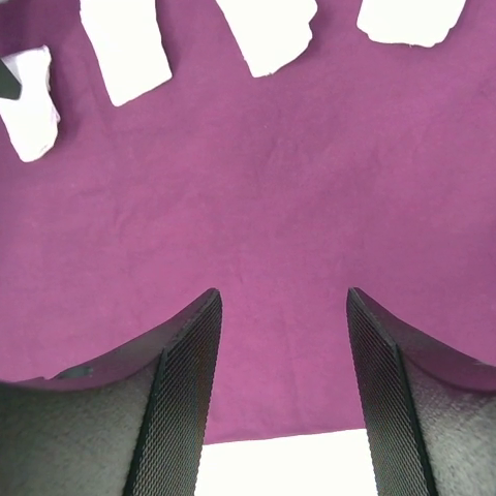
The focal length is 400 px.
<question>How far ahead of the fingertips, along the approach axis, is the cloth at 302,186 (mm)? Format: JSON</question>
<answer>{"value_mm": 125}</answer>
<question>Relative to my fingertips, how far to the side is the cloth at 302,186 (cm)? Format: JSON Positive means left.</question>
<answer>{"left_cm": -1}</answer>
